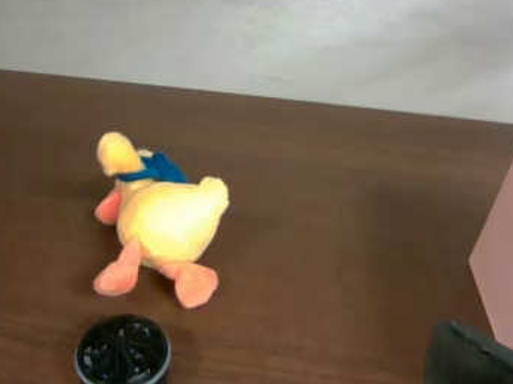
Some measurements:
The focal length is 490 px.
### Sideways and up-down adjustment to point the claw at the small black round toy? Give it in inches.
left: 1.6 inches, down: 5.0 inches

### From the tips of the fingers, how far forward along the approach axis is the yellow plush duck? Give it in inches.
8.2 inches

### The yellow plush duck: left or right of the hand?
left

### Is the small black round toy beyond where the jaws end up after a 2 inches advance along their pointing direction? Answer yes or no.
yes

